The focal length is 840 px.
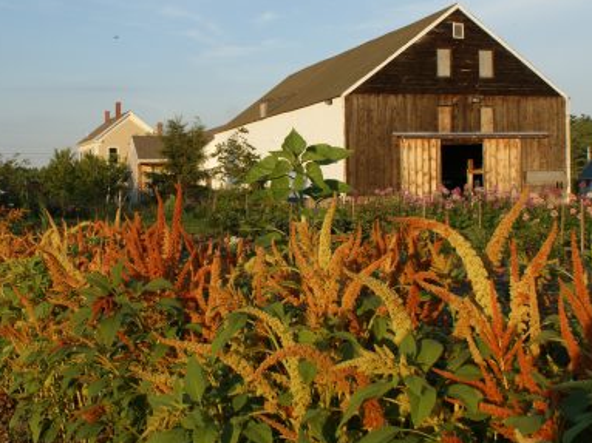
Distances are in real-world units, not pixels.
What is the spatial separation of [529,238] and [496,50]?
862 inches

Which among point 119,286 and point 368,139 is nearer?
point 119,286

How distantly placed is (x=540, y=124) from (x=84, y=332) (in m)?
33.6

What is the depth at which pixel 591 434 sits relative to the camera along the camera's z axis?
197 centimetres

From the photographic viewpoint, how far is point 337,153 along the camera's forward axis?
4350 mm

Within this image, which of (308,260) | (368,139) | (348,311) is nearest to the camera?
(348,311)

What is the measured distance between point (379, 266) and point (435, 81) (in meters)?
32.3

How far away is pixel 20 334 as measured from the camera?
171 inches

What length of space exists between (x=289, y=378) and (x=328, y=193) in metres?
1.93

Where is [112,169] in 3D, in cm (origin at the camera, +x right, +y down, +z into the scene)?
(-897, -256, 4045)

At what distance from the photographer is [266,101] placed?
153 feet

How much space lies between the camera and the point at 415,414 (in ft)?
6.38

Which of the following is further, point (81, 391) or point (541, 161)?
point (541, 161)

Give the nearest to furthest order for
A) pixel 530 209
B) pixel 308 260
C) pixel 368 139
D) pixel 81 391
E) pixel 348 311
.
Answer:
1. pixel 348 311
2. pixel 308 260
3. pixel 81 391
4. pixel 530 209
5. pixel 368 139

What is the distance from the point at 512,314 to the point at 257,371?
77 centimetres

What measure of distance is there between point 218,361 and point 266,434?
52cm

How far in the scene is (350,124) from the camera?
32.0 meters

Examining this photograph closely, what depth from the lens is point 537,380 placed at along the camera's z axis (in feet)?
6.27

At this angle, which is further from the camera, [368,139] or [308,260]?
[368,139]

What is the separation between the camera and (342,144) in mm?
31687

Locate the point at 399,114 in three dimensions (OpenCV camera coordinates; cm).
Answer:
(404, -417, 3300)

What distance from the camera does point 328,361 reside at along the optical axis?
7.28 ft

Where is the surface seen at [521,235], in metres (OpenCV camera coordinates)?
(3.80, 0.23, 14.42)
